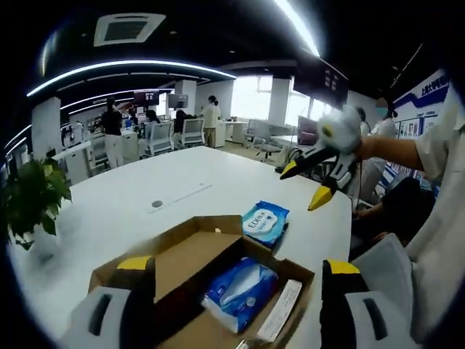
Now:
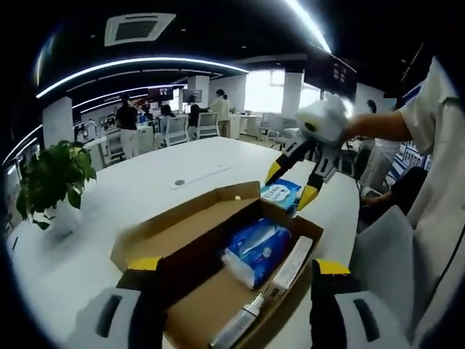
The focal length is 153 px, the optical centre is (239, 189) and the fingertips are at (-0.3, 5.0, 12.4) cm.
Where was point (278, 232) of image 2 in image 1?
[263, 278]
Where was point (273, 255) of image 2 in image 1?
[257, 303]
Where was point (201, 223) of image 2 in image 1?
[178, 265]
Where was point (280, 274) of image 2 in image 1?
[264, 327]
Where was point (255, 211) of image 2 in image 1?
[237, 249]
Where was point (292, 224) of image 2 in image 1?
[279, 266]
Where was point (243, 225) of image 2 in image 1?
[224, 267]
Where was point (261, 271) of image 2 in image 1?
[245, 319]
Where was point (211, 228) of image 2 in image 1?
[187, 278]
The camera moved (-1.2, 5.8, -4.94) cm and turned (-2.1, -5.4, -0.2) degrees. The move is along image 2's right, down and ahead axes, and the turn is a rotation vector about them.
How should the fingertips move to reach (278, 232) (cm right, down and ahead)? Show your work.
In image 1: (263, 278)
Lens distortion: too large to triangulate
Depth ≈ 27.1 cm
Right of the camera ≈ 7.2 cm
Down from the camera ≈ 8.2 cm
Offset = (right, down, depth) − fingertips = (7.2, 8.2, 27.1) − (-0.3, 5.0, 12.4) = (7.5, 3.2, 14.7) cm
Between the fingers? no
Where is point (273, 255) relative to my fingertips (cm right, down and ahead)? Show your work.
In image 1: (257, 303)
Lens distortion: too large to triangulate
Depth ≈ 24.9 cm
Right of the camera ≈ 6.0 cm
Down from the camera ≈ 11.8 cm
Offset = (right, down, depth) − fingertips = (6.0, 11.8, 24.9) − (-0.3, 5.0, 12.4) = (6.3, 6.8, 12.5) cm
Between the fingers? no
